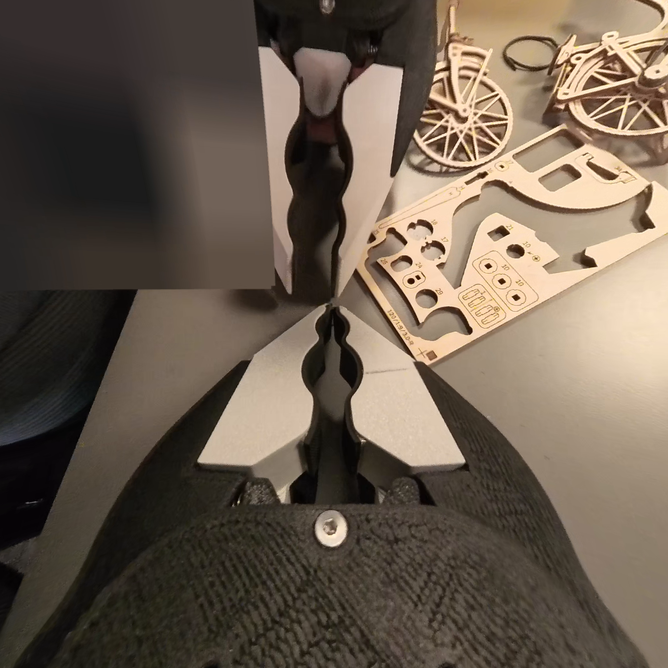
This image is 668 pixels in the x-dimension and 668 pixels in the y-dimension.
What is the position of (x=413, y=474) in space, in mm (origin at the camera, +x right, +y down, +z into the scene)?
(18, 32, 63)

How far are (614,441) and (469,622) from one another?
0.436ft

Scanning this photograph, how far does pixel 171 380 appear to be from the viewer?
162mm

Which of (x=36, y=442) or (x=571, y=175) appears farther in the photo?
(x=36, y=442)

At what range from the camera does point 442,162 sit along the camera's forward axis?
0.176 metres

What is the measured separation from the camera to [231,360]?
0.161 meters

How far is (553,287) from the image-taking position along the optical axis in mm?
145

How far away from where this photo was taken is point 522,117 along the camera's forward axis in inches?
7.39

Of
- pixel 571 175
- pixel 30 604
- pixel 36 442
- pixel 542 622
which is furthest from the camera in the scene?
pixel 36 442

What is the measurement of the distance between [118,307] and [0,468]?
0.169m

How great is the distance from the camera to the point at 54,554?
5.48 inches

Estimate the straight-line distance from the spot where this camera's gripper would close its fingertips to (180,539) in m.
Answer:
0.118

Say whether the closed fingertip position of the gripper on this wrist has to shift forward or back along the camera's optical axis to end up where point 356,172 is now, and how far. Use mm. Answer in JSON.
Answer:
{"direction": "back", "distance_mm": 24}

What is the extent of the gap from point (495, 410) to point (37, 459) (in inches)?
14.40

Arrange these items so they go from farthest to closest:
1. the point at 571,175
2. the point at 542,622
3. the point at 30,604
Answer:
the point at 571,175
the point at 30,604
the point at 542,622

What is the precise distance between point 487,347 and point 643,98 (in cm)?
17.4

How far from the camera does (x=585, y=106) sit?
7.04 inches

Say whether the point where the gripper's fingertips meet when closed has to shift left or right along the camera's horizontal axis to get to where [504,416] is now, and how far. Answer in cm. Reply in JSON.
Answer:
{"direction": "right", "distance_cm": 8.1}

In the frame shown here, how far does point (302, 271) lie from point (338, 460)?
109 mm

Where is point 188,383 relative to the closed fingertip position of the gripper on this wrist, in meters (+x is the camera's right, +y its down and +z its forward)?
(-0.083, 0.042, 0.006)

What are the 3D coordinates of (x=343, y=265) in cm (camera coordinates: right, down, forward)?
(0.5, -3.5, 14.5)

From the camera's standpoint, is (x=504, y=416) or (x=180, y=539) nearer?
(x=180, y=539)

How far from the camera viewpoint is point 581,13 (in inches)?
8.32

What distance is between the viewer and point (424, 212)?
171 millimetres

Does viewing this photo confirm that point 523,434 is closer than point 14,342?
Yes

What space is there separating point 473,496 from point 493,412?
0.088m

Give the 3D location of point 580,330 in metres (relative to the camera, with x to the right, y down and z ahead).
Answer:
(0.123, -0.002, 0.140)
